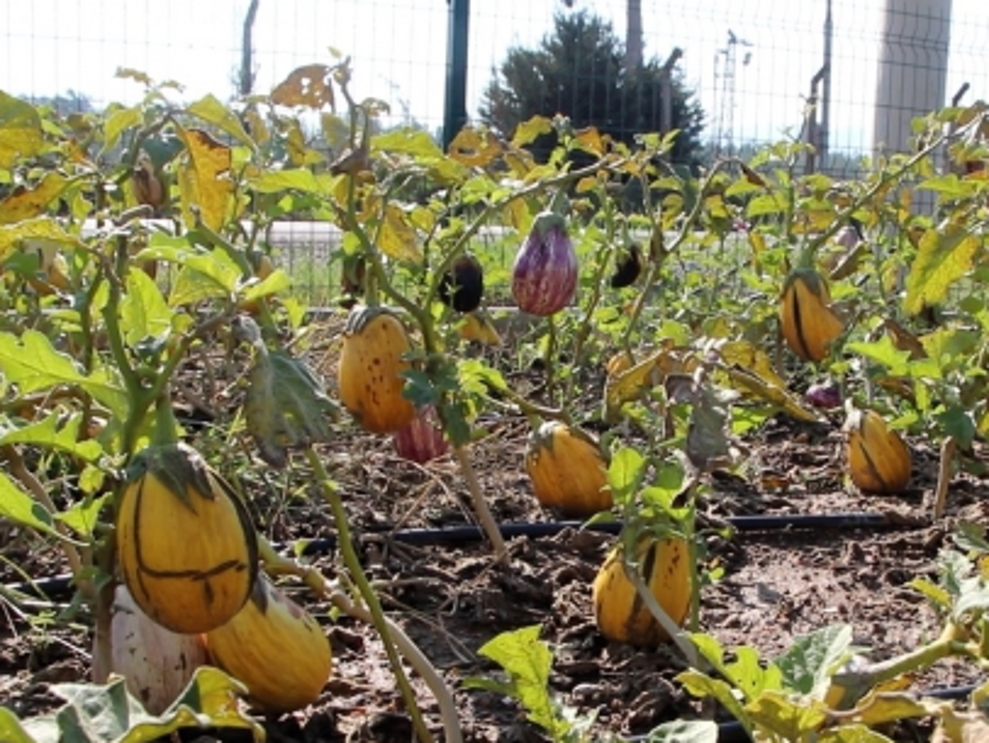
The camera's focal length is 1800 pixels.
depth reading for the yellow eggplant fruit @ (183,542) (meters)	1.27
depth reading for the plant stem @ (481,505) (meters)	1.68
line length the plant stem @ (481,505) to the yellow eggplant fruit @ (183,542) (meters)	0.44
